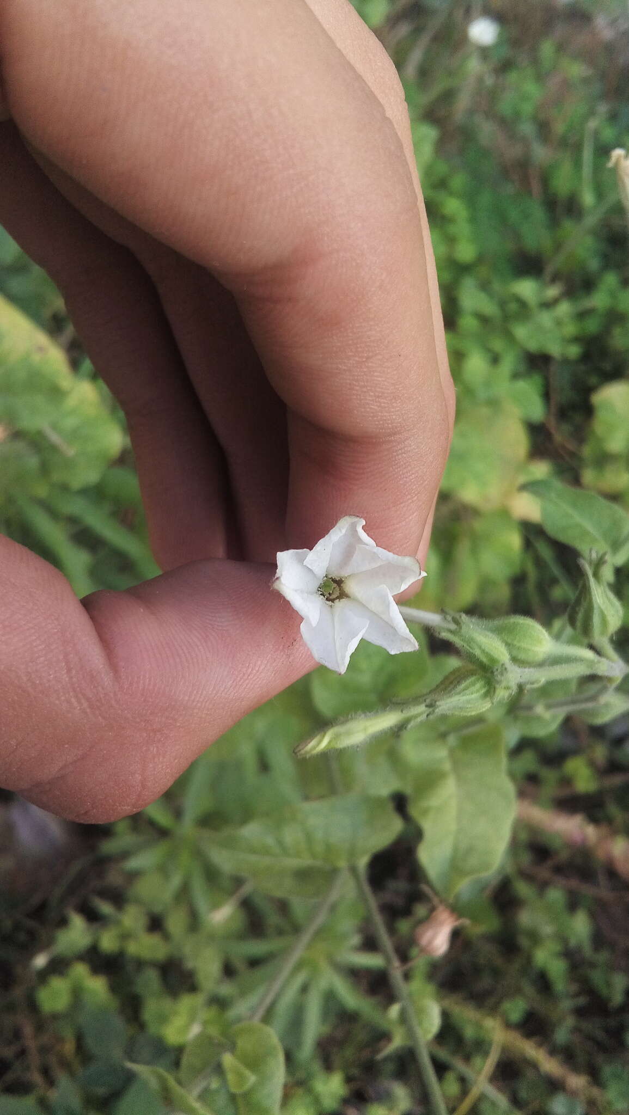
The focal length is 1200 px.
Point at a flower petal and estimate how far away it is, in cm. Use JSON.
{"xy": [384, 575], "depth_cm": 15.5}
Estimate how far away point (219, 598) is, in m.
0.158
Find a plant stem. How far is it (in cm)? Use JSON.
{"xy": [300, 945], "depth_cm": 20.7}
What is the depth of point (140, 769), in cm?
15.1
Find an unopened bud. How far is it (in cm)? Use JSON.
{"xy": [352, 733], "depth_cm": 15.7}
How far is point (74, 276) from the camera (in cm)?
18.6
